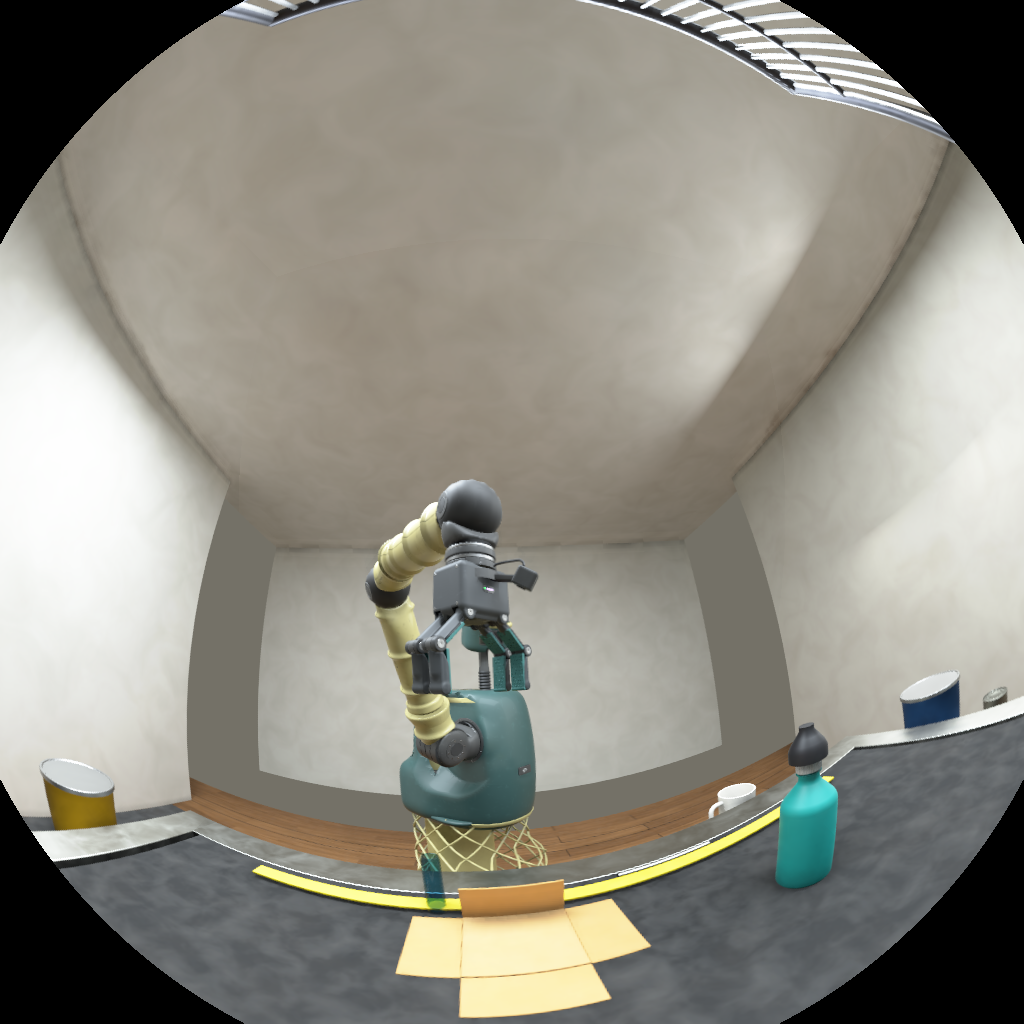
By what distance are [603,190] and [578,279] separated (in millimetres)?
507

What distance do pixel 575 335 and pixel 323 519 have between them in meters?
3.133

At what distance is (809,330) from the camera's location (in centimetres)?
156.7

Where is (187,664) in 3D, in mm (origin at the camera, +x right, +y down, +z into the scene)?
(-2663, 1251, 1767)

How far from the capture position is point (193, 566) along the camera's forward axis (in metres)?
2.056

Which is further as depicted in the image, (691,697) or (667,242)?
(691,697)

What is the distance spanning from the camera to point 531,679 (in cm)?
359.8

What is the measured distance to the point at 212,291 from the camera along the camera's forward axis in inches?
44.63

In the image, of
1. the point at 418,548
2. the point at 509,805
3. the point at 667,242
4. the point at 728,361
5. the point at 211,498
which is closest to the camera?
the point at 418,548

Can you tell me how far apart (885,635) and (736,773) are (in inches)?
74.04

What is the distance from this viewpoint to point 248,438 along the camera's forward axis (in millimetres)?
2208

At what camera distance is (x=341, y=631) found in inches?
142.40

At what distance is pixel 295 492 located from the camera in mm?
2941

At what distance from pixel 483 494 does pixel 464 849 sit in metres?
1.313

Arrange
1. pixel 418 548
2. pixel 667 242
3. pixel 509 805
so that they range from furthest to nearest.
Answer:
pixel 667 242 > pixel 509 805 > pixel 418 548

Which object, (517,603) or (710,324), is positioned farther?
(517,603)

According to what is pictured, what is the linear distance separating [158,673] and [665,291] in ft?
13.837

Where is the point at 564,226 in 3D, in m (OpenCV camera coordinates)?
(0.243, -1.322, 1.220)

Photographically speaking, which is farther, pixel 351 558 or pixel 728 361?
pixel 351 558

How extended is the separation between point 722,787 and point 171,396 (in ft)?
18.059

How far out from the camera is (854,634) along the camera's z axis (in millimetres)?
1595

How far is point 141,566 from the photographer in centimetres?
143.9

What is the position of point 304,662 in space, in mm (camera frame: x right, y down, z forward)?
(-2465, 1788, 3359)
